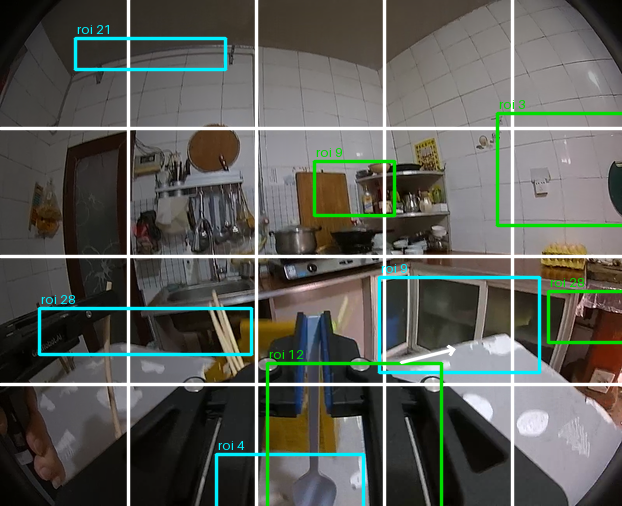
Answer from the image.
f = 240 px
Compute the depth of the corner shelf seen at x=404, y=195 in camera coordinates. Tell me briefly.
1.88m, roughly.

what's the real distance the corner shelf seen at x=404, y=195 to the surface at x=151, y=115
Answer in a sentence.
It's about 2.12m.

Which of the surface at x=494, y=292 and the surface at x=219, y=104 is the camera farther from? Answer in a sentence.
The surface at x=219, y=104, it's more distant.

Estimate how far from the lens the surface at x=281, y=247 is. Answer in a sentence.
Its depth is about 1.36m.

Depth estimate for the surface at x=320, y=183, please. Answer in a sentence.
That's 1.78m.

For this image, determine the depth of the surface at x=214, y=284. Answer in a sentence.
Its depth is about 1.33m.

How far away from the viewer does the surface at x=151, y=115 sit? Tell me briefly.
Estimated at 1.22m.

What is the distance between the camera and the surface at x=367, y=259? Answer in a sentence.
I'd say 1.39m.

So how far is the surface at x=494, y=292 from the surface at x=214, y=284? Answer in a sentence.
That's roughly 1.54m.

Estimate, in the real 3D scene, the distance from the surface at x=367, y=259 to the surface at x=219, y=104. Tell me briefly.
Straight line: 1.52m.

